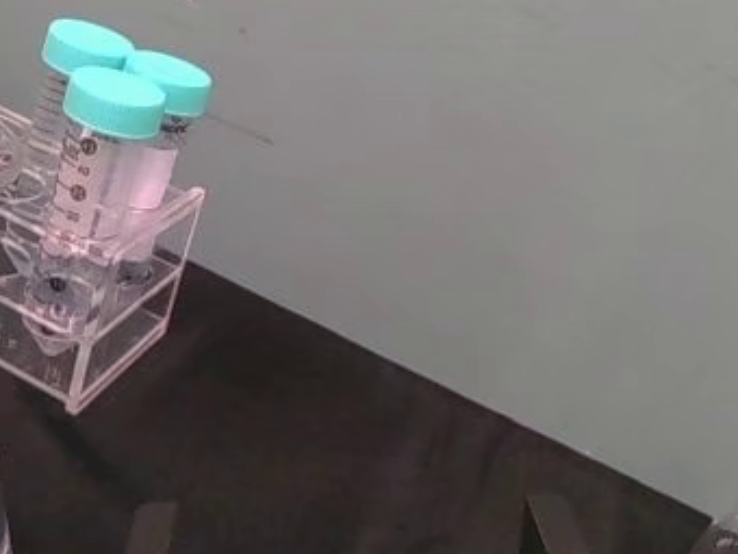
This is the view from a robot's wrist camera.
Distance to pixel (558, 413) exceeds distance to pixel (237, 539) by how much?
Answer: Approx. 44.3 centimetres
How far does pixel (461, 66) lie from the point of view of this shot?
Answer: Approx. 65.6 centimetres
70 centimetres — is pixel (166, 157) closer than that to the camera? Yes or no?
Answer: Yes
